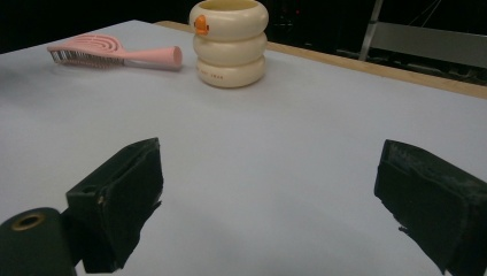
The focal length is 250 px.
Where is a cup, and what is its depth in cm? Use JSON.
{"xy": [230, 43], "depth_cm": 30.6}
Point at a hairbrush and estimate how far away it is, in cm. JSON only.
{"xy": [115, 54], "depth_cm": 38.7}
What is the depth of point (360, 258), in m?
0.166
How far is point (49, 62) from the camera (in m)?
0.430
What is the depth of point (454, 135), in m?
0.262
